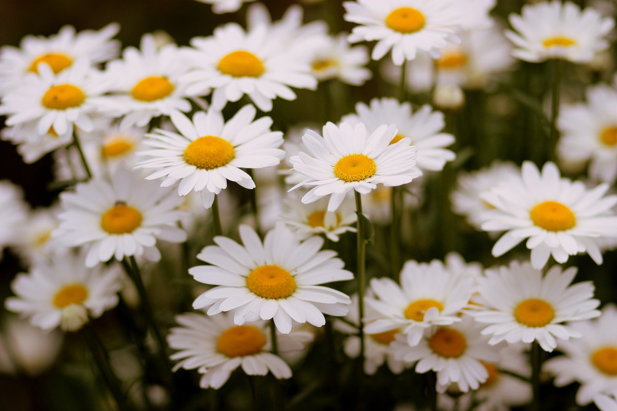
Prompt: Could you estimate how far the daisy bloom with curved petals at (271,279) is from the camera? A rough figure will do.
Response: Close to 35 centimetres.

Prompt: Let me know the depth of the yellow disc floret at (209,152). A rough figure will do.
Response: It's 36 centimetres away.

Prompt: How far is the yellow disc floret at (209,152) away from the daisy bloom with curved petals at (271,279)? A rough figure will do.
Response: Around 5 centimetres, point to point.

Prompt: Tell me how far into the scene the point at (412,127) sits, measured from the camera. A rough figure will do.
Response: It's roughly 40 centimetres from the lens.

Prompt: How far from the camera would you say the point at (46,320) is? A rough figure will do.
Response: Roughly 41 centimetres from the viewpoint.

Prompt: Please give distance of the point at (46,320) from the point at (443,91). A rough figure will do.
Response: The distance is about 21 centimetres.

